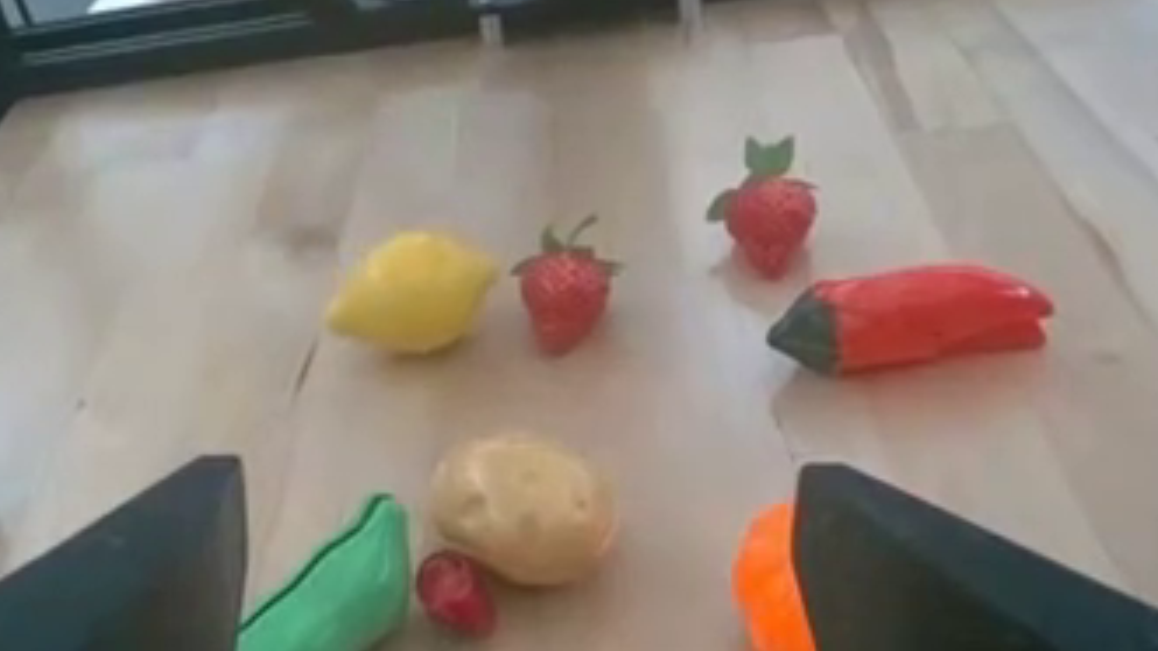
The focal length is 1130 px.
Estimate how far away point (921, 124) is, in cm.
48.6
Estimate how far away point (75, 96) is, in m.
0.690
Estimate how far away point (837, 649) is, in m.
0.096
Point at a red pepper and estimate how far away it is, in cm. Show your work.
Pixel: (907, 316)
Endpoints: (770, 336), (1047, 297)
Span in pixels = √((1047 - 770)² + (336 - 297)²) = 280 px
Physical span ≈ 8.8 cm
Distance from the camera = focal length · physical span / span in pixels = 1130 · 8.8 / 280 = 35.5 cm
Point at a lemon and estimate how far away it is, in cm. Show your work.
Pixel: (411, 295)
Endpoints: (385, 348), (441, 235)
Span in pixels = √((441 - 385)² + (348 - 235)²) = 126 px
Physical span ≈ 4.6 cm
Distance from the camera = focal length · physical span / span in pixels = 1130 · 4.6 / 126 = 41.3 cm
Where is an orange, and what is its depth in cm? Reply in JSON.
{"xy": [767, 596], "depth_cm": 27.5}
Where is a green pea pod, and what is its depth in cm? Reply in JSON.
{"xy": [334, 610], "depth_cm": 30.3}
